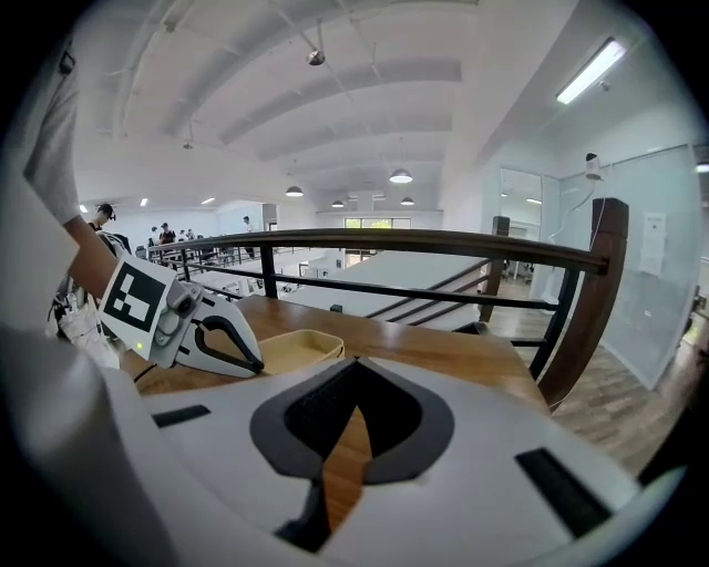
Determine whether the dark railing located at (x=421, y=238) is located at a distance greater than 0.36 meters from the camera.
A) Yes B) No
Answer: A
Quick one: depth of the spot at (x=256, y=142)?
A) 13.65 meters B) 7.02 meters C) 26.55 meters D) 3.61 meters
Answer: D
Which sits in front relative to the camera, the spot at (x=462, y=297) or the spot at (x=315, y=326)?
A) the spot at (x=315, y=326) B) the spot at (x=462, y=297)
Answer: A
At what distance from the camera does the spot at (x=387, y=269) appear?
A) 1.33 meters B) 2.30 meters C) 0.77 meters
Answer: B
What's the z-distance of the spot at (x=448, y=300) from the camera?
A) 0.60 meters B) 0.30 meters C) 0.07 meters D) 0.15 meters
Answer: A
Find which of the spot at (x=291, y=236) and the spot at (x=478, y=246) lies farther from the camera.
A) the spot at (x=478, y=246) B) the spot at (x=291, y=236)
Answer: B
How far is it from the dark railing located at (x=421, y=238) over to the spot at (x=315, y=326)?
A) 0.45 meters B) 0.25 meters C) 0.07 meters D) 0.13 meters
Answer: A
